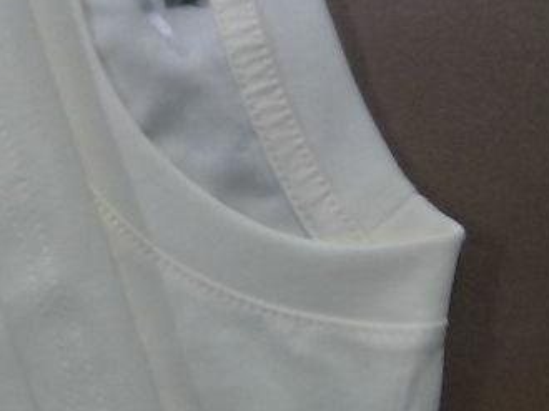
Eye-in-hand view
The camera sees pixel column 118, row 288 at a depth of 20 centimetres.
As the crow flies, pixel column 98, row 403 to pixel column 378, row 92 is 11 centimetres.
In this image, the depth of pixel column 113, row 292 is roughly 20 centimetres.
